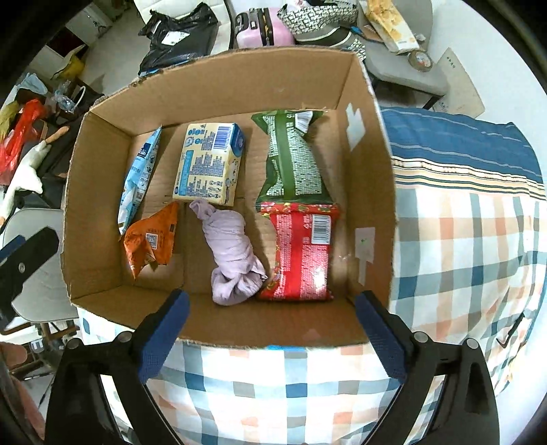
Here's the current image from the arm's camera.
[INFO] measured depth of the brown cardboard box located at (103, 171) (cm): 22.1
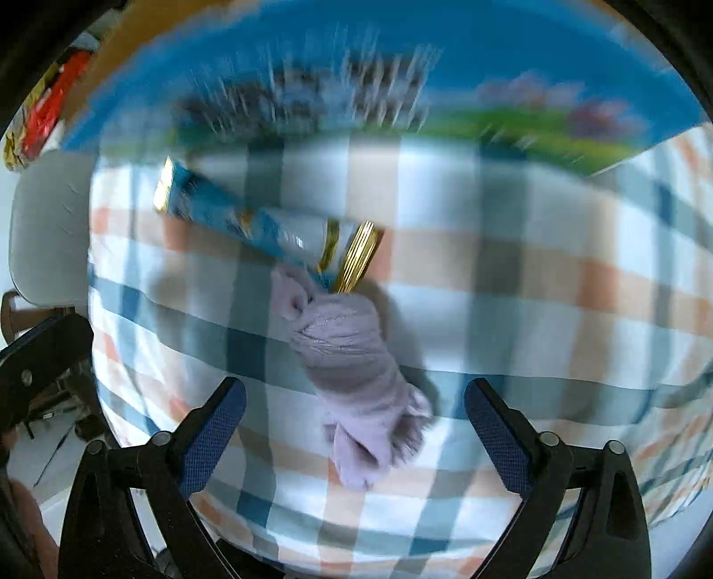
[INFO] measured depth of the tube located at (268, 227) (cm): 15.3
